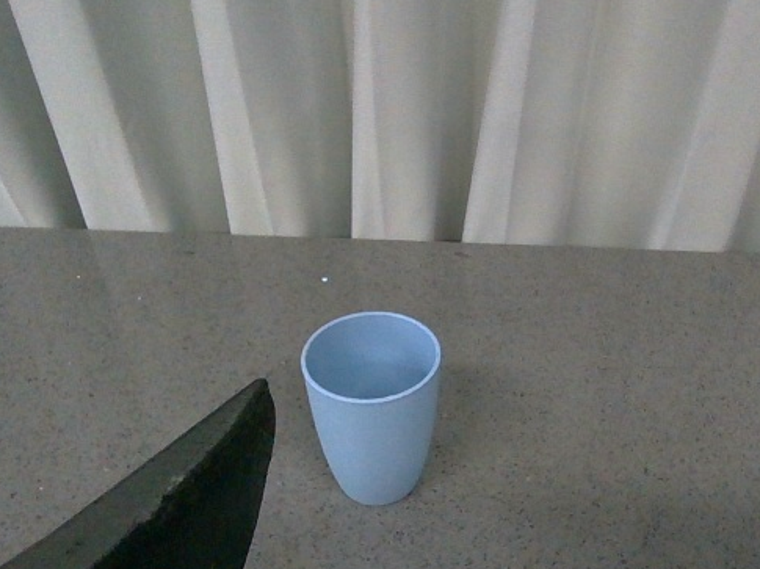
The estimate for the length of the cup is 12 cm.
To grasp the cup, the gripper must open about 7 cm.
